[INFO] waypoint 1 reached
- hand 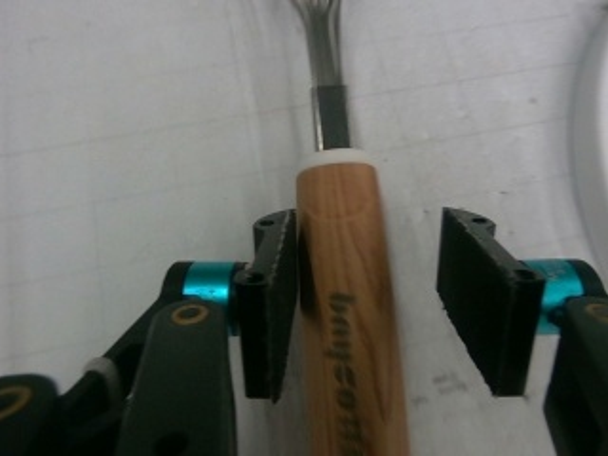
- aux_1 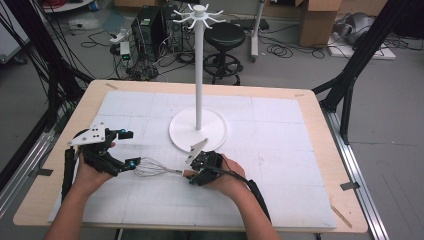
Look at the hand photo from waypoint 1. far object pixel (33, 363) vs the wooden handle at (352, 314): Pixel (33, 363).
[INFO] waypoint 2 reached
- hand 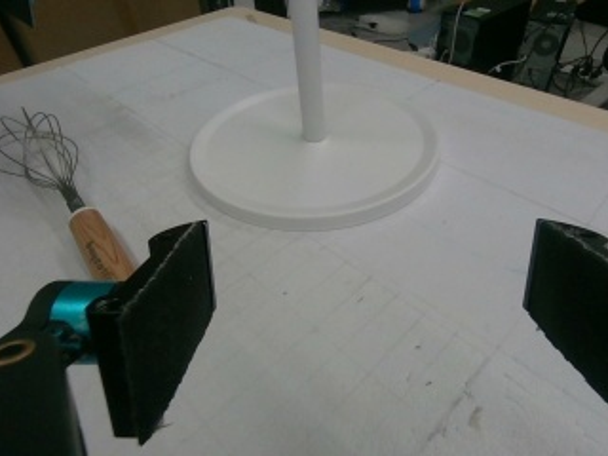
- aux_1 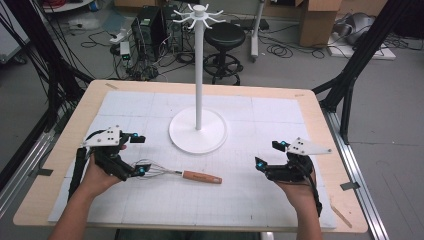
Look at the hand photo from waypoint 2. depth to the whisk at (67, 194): 326 millimeters.
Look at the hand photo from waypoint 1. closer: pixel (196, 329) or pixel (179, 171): Pixel (196, 329).
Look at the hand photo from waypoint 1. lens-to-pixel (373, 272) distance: 83 millimeters.
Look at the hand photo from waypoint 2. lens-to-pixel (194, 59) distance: 531 millimeters.
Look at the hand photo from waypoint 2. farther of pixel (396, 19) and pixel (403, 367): Pixel (396, 19).
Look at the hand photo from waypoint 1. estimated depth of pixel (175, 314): 66 millimeters.
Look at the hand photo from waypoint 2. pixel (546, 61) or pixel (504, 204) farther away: Pixel (546, 61).
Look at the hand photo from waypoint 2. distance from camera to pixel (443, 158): 330 millimeters.
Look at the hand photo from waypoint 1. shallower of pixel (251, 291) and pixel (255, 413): Pixel (251, 291).
